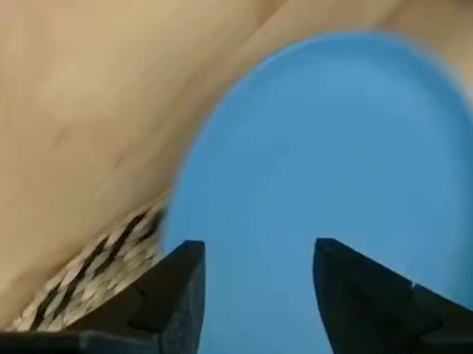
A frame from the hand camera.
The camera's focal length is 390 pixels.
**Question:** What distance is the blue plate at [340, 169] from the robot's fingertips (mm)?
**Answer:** about 109 mm

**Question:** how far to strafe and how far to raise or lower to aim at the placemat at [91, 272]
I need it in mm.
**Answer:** 68 mm left and 39 mm down

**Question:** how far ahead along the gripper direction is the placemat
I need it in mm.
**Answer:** about 47 mm

